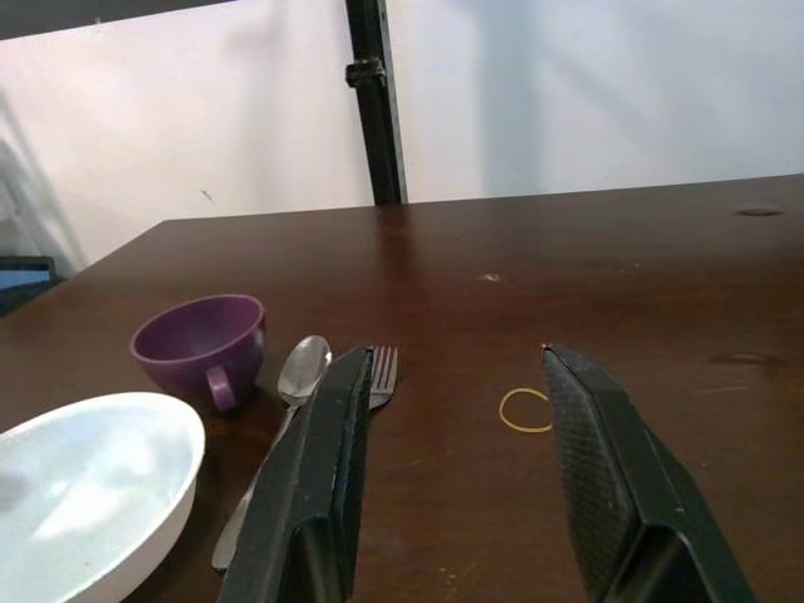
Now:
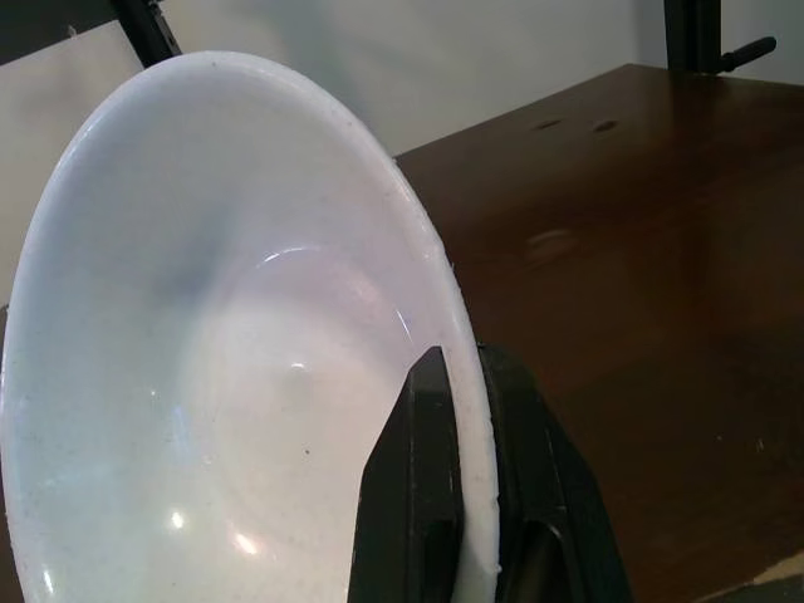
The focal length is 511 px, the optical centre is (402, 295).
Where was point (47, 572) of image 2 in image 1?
out of view
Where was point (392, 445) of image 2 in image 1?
on the gripper
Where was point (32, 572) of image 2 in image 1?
out of view
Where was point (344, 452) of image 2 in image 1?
out of view
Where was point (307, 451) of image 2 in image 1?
out of view
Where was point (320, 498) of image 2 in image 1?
out of view
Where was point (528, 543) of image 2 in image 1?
on the gripper
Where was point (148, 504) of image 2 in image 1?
out of view
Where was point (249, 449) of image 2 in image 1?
out of view
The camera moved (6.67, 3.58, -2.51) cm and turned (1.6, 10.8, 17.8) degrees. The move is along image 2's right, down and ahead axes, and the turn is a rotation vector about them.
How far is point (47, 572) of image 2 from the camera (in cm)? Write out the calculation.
Same point in image 1: out of view, so can't triangulate
Estimated depth ≈ 14.0 cm
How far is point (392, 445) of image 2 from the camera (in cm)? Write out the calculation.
Same point in image 1: it moves with the camera, so can't triangulate
Estimated depth ≈ 7.2 cm
